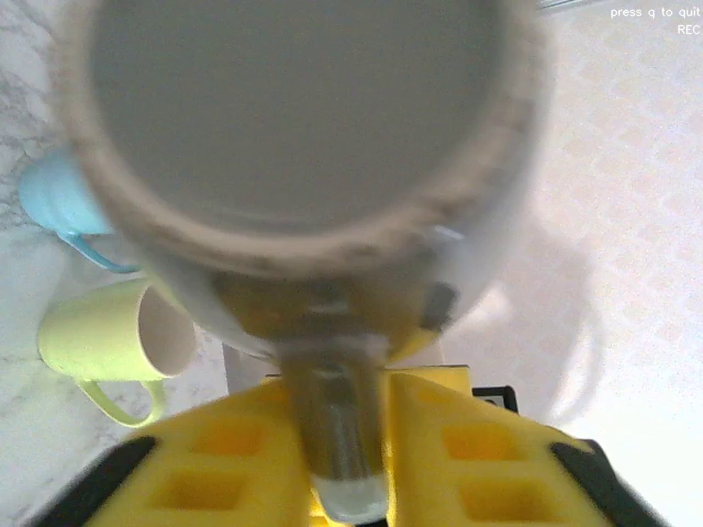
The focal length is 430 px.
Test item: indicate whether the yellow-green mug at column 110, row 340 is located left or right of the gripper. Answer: left
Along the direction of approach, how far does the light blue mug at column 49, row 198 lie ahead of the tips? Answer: about 24.1 cm
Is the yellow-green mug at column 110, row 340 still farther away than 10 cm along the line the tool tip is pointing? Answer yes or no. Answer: yes
